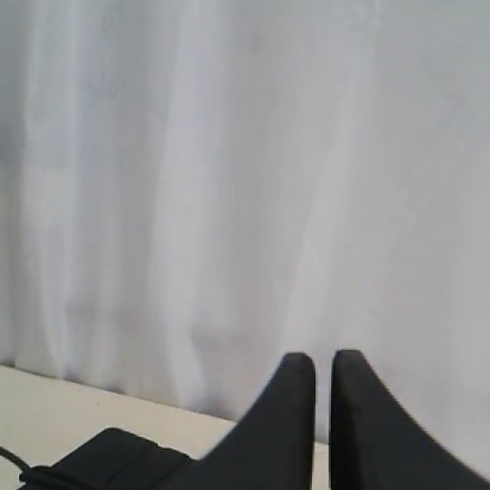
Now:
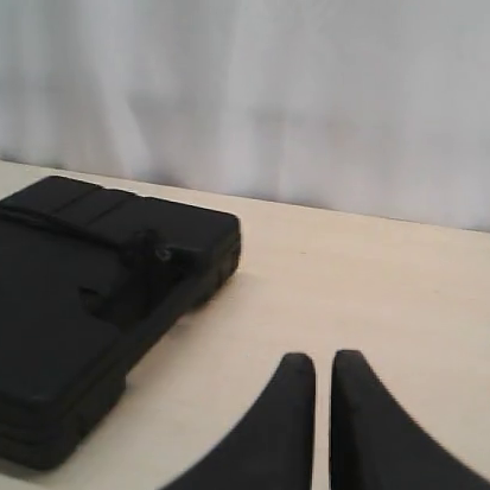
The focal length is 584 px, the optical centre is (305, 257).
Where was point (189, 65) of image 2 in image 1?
[250, 309]
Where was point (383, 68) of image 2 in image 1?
[438, 328]
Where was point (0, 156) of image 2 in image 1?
[65, 375]
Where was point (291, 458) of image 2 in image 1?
on the gripper
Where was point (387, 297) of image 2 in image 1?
out of view
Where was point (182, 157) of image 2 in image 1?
[235, 390]
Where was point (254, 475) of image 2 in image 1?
on the gripper
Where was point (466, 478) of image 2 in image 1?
on the gripper
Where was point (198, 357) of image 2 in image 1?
out of view
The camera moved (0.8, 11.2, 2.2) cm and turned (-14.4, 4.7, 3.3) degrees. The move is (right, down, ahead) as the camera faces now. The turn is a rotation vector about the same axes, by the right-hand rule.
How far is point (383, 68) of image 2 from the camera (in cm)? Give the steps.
Same point in image 1: (438, 328)
Lens distortion: small
Without the rotation = (438, 328) rotated by (14.4, -4.7, -3.3) degrees = (388, 174)
Disparity in y = 174 - 68 = 106 px
Pixels from centre = 174 - 257 = -83 px
Depth = (focal length · move down - pixels from centre · move ahead) / disparity = (584 · 11.2 - (-83) · 2.2) / 106 = (6540.8 - (-182.6)) / 106 = 6723.4 / 106 = 63.4 cm
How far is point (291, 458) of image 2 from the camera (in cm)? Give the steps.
Same point in image 1: it moves with the camera, so can't triangulate
Depth by eye ≈ 7.6 cm
